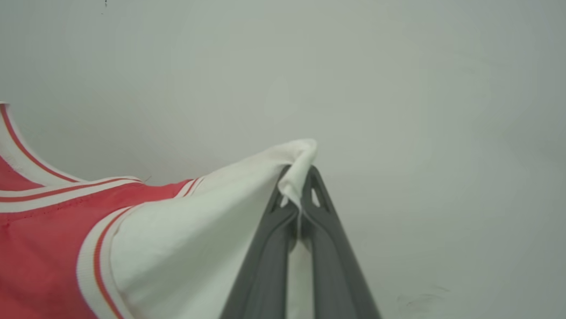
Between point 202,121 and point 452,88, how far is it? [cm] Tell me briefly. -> Somewhere around 37.8 cm.
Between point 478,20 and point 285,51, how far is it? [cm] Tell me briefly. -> Somewhere around 25.5 cm.
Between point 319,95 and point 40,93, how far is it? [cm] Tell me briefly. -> Somewhere around 47.9 cm.
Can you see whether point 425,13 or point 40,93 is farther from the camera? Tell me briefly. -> Point 40,93 is farther.
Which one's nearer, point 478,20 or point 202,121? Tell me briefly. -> Point 478,20 is closer to the camera.
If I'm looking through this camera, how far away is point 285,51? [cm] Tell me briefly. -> Around 37.5 cm.
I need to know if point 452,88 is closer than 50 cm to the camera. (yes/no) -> yes
